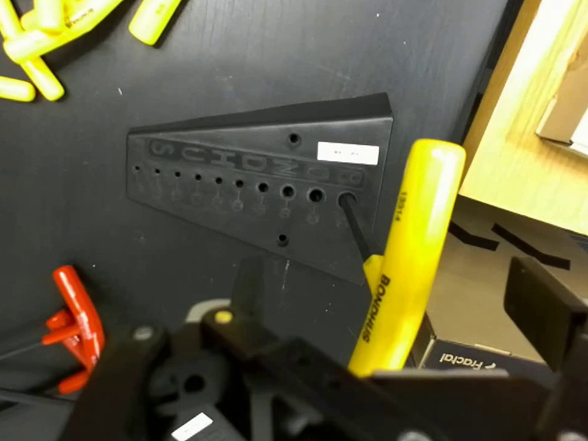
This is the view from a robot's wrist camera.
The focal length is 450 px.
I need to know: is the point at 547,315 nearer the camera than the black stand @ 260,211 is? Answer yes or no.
yes
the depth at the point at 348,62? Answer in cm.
Approximately 34.3 cm.
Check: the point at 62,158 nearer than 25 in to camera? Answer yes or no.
yes
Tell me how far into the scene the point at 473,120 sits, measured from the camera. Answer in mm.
It's about 366 mm away.
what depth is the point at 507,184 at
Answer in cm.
It's about 34.6 cm away.
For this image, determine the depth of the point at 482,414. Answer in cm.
8.5 cm from the camera.
